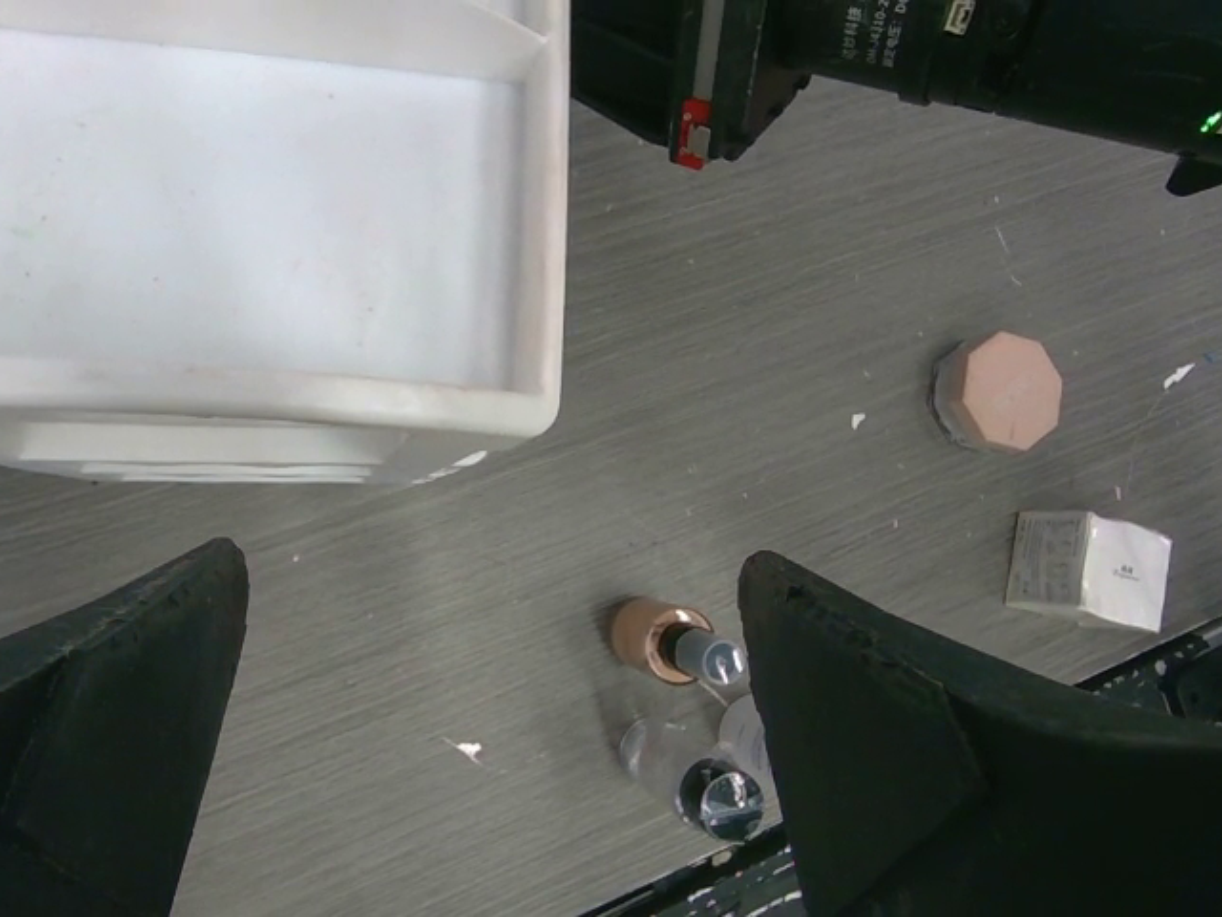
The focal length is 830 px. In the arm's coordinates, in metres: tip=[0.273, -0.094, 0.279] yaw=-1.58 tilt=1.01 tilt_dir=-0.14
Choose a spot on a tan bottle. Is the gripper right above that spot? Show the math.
Tan bottle: at (657, 637)
Going straight down, the gripper lands at: (387, 567)
Error right in the picture ≈ 0.121 m
Error up in the picture ≈ -0.032 m
Picture right, in the arm's axes = (cos(yaw), sin(yaw)) = (cos(-1.58), sin(-1.58)) = (-0.009, -1.000)
Picture up, in the arm's axes = (-sin(yaw), cos(yaw)) = (1.000, -0.009)
Move = error right × picture right + error up × picture up = 0.121 × (-0.009, -1.000) + (-0.032) × (1.000, -0.009) = (-0.033, -0.121) m
Goal = tip + move = (0.273, -0.094) + (-0.033, -0.121) = (0.240, -0.215) m
Length of the move = √((-0.033)² + (-0.121)²) = 0.125 m
Lined up (within 0.02 m)? 0.125 ≥ 0.02, so no
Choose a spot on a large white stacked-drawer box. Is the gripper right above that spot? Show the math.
Large white stacked-drawer box: at (170, 211)
Going straight down, the gripper lands at: (387, 567)
Error right in the picture ≈ -0.069 m
Error up in the picture ≈ 0.085 m
Picture right, in the arm's axes = (cos(yaw), sin(yaw)) = (cos(-1.58), sin(-1.58)) = (-0.009, -1.000)
Picture up, in the arm's axes = (-sin(yaw), cos(yaw)) = (1.000, -0.009)
Move = error right × picture right + error up × picture up = -0.069 × (-0.009, -1.000) + 0.085 × (1.000, -0.009) = (0.086, 0.068) m
Goal = tip + move = (0.273, -0.094) + (0.086, 0.068) = (0.359, -0.026) m
Length of the move = √(0.086² + 0.068²) = 0.110 m
Lined up (within 0.02 m)? 0.110 ≥ 0.02, so no
